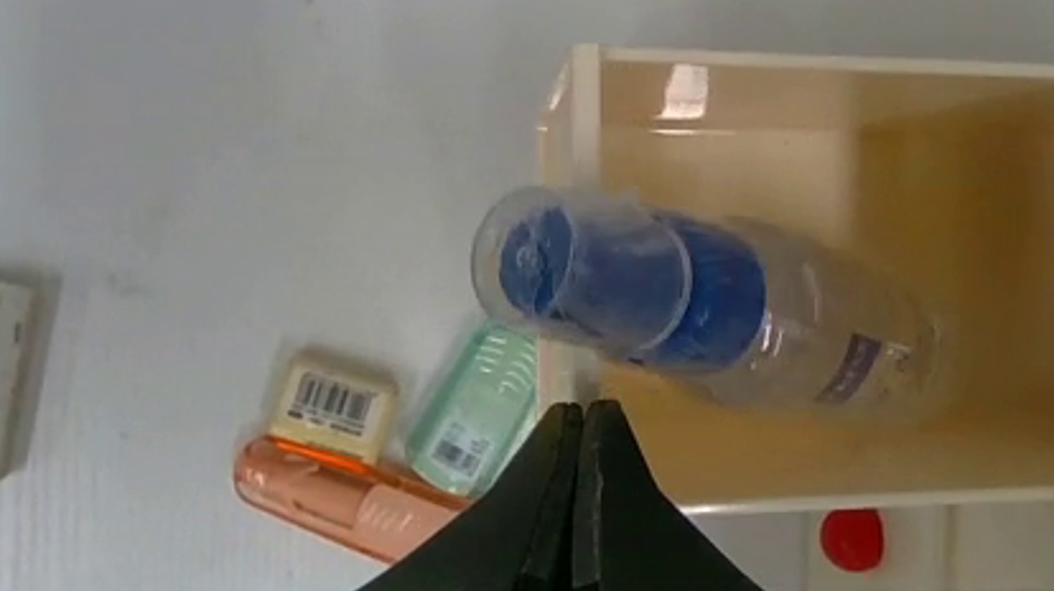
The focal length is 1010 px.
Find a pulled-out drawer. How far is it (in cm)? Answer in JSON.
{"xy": [874, 75], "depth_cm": 17.2}
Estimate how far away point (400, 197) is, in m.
0.29
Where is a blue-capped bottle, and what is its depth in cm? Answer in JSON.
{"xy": [696, 301], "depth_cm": 14.2}
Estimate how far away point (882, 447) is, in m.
0.19
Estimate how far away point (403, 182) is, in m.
0.29
